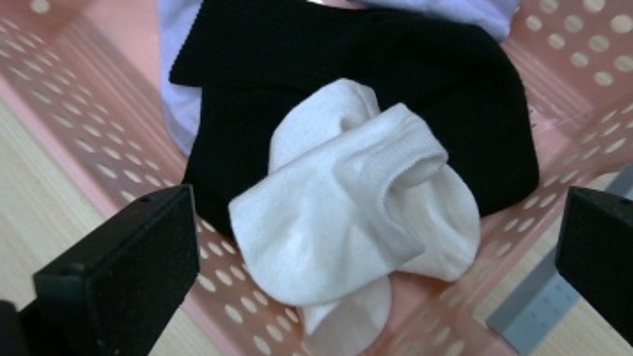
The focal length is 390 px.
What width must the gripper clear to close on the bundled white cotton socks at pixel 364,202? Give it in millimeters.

About 85 millimeters.

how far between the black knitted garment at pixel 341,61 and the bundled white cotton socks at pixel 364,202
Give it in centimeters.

About 8.1 centimeters.

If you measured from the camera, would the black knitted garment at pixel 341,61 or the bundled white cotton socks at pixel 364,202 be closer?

The bundled white cotton socks.

